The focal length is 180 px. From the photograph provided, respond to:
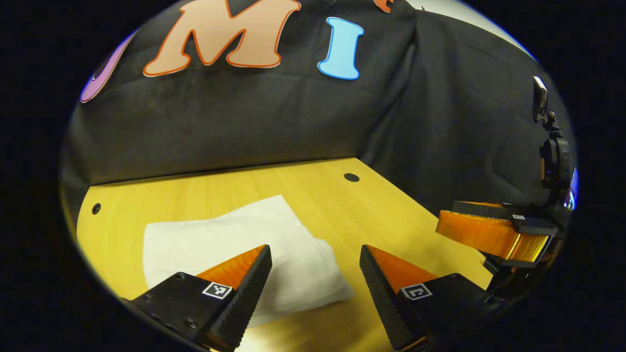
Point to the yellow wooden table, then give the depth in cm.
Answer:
(384, 216), 39.9 cm

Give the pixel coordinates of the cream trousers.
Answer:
[242,244]

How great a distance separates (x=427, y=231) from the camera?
35.6cm

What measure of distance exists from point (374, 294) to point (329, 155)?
1.701ft

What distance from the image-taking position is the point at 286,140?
18.39 inches

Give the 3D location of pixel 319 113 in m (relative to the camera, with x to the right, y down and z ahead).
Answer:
(0.017, -0.197, 0.455)

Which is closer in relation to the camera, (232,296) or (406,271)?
(232,296)

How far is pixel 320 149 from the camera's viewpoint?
21.37 inches

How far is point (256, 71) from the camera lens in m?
0.31

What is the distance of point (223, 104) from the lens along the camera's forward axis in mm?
322

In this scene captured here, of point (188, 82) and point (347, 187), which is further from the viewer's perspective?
point (347, 187)

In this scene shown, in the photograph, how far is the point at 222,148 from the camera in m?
0.39

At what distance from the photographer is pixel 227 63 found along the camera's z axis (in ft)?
0.86

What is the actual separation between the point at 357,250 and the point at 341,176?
28.5cm

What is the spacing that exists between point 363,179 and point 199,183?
19.12 inches

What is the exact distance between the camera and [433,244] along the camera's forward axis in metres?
0.31

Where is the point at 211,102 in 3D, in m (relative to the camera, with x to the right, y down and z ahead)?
(-0.224, -0.185, 0.305)

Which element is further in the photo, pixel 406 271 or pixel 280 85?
pixel 280 85

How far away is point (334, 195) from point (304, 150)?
0.582 ft
